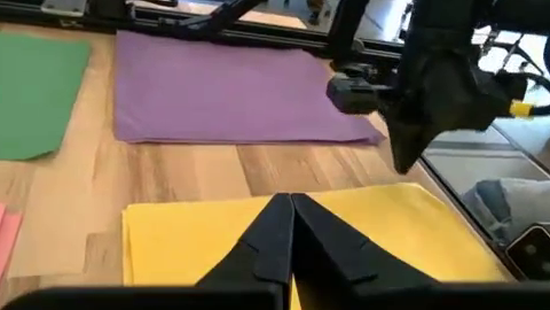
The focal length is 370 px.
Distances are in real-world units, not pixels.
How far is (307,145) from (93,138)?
225mm

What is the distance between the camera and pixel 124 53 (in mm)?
471

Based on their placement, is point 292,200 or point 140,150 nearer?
point 292,200

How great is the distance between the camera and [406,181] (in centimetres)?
42.1

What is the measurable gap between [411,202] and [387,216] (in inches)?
1.75

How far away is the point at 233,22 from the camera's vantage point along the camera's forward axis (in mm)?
564

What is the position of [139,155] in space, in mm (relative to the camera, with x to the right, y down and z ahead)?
(-127, 0, 342)

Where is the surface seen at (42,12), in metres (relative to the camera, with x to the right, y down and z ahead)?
(-0.304, -0.187, 0.468)

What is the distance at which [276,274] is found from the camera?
2.44 inches

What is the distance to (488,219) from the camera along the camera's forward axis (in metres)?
0.397

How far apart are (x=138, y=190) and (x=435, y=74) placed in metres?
0.280

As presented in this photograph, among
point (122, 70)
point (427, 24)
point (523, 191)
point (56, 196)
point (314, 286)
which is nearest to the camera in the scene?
point (314, 286)

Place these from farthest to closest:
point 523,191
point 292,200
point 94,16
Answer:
1. point 94,16
2. point 523,191
3. point 292,200

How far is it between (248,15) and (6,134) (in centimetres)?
47.1

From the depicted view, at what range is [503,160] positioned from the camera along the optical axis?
7.176ft

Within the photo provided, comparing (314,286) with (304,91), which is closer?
(314,286)

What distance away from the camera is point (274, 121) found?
44.5cm

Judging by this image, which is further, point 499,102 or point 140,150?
point 140,150

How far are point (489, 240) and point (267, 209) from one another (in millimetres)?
367

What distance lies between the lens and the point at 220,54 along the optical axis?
544 millimetres

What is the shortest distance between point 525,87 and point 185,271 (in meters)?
0.319

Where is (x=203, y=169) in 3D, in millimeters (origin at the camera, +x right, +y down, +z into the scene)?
(-68, 13, 351)

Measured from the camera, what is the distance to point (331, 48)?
63.1cm
